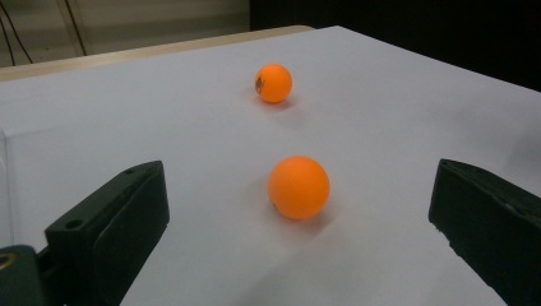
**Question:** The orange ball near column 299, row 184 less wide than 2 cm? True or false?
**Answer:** false

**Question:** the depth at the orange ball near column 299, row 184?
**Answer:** roughly 16.3 cm

